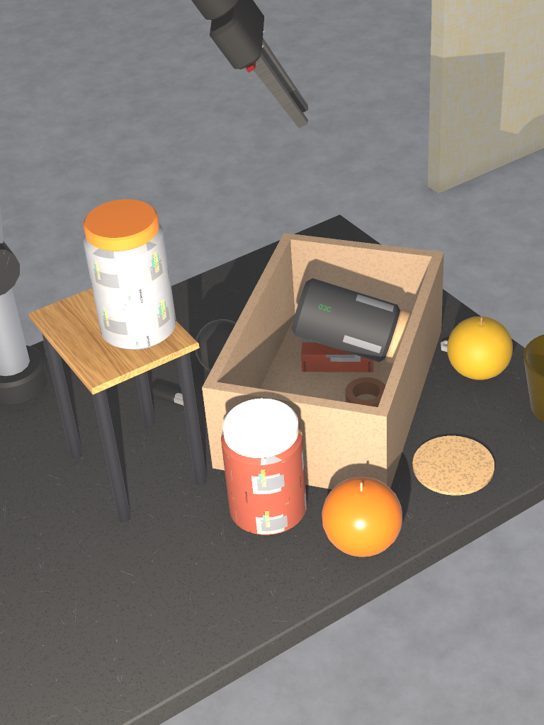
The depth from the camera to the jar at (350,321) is 1.40 m.
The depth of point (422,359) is 1.41 m.
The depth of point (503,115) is 3.01 m.
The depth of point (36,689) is 1.15 m.
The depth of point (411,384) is 1.35 m.
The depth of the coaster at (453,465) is 1.33 m.
